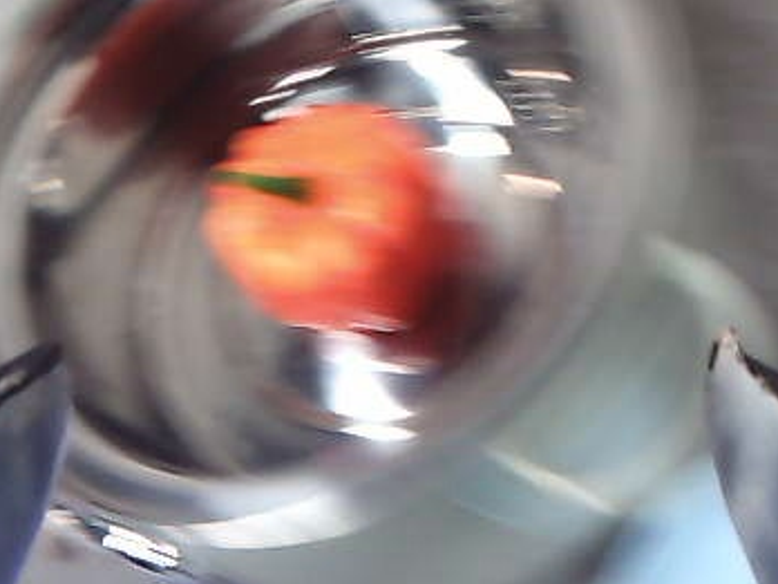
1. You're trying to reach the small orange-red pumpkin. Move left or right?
left
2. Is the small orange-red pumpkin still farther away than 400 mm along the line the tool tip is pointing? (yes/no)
no
